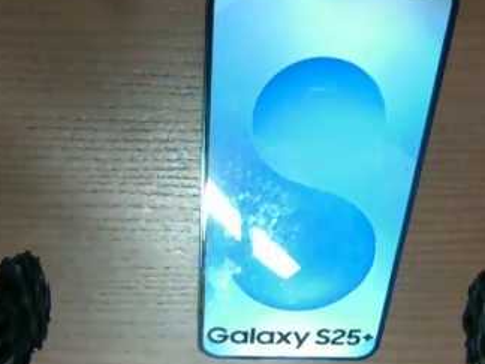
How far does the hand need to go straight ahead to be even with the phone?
73 mm.
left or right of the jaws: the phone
Right.
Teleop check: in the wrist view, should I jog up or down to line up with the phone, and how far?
Up by 2 mm.
